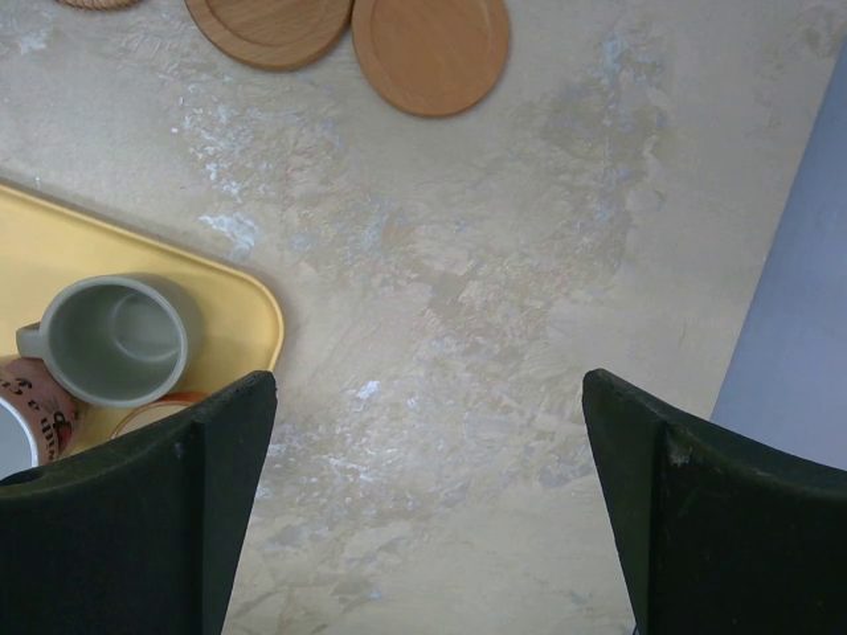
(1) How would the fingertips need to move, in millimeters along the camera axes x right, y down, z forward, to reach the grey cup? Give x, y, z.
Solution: (-177, -8, 140)
